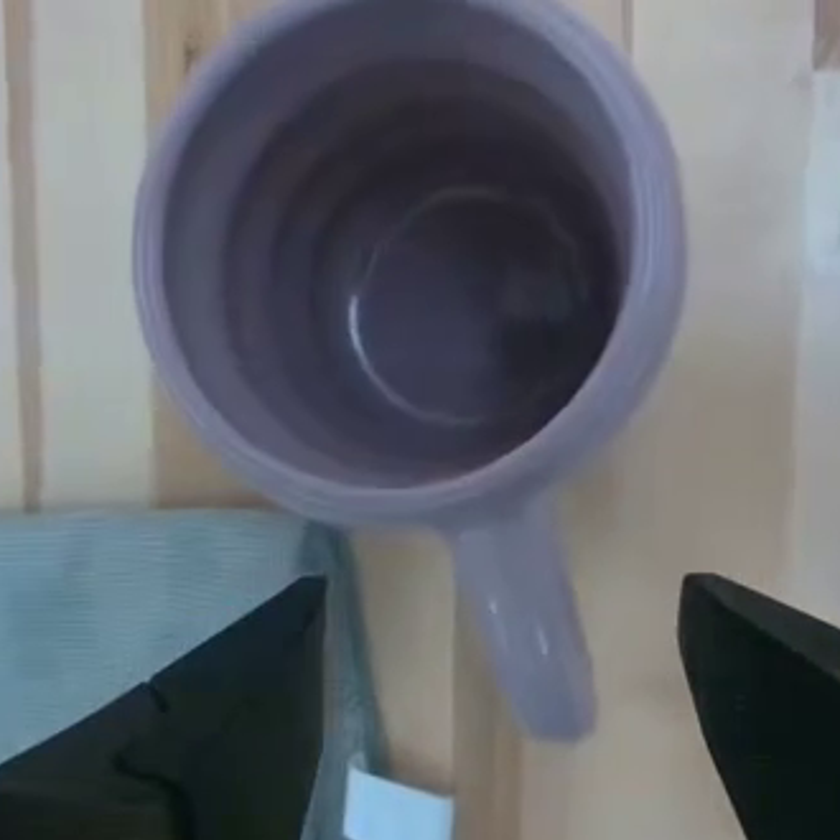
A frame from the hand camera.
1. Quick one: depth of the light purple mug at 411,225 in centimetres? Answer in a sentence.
The estimated depth of the light purple mug at 411,225 from the camera is 21.4 cm.
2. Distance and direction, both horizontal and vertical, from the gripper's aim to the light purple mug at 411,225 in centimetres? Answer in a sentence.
To center the light purple mug at 411,225 on the tool axis, the gripper moves 1.5 cm left and 3.8 cm up.
